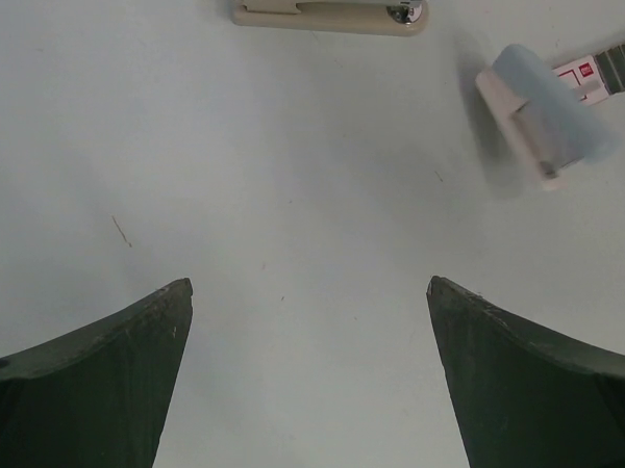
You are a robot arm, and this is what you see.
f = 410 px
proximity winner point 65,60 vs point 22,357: Point 22,357
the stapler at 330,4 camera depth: 30.8 cm
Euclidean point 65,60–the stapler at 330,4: 20.0 cm
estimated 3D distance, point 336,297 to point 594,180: 23.3 cm
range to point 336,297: 30.0 cm
